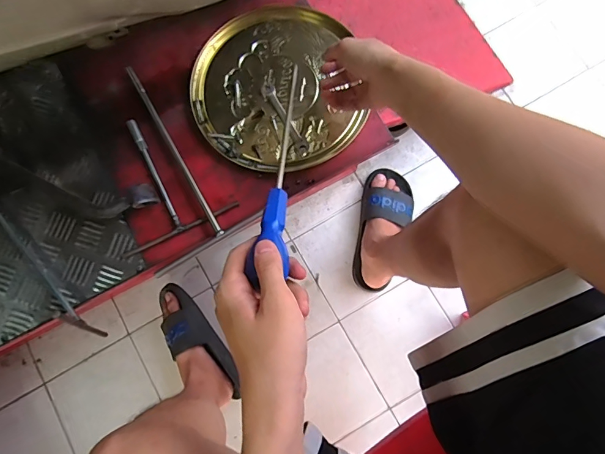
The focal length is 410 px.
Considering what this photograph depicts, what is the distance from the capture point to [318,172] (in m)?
0.588

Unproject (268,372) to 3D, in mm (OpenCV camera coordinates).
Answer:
(-22, 95, 263)

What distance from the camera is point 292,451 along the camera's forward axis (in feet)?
0.875

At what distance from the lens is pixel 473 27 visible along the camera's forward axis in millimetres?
981

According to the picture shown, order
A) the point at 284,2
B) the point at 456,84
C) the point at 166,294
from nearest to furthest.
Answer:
the point at 456,84
the point at 284,2
the point at 166,294

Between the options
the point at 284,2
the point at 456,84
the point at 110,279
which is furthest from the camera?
the point at 284,2

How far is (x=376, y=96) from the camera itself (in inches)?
17.41

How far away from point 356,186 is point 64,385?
753mm

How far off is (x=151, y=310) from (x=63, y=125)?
436 millimetres

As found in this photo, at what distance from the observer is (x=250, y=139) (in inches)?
23.10

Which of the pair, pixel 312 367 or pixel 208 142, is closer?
pixel 208 142

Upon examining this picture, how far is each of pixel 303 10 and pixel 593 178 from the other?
501mm

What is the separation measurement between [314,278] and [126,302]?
0.412m

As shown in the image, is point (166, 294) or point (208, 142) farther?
point (166, 294)

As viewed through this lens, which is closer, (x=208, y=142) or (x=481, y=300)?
(x=481, y=300)

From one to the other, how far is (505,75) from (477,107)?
0.733 m

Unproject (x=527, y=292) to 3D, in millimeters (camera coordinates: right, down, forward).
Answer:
(188, 54, 339)

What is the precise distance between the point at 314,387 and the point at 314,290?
0.202 meters

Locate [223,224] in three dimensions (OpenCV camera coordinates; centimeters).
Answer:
(-10.9, -0.4, 56.0)

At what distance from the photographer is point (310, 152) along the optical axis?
58.5 centimetres

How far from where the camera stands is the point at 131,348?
2.846 ft

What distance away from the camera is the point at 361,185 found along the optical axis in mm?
910

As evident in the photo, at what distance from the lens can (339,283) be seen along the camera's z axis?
34.31 inches
